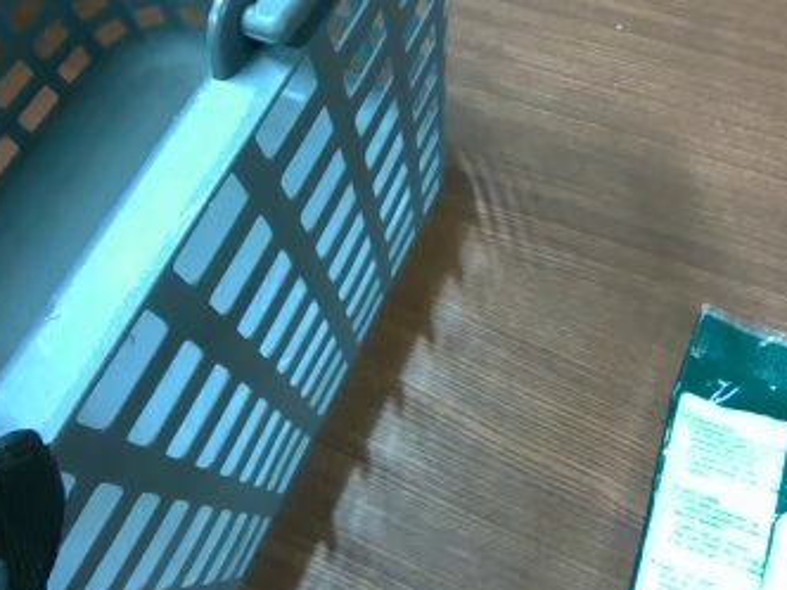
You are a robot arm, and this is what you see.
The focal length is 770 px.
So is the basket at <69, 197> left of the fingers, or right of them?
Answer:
left
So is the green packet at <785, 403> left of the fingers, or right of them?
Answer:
right
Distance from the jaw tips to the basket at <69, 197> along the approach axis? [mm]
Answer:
306 millimeters
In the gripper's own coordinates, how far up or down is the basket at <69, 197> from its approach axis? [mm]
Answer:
110 millimeters down
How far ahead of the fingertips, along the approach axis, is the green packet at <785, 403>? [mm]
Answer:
215 millimeters
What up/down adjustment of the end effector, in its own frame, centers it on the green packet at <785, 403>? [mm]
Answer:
175 millimeters down
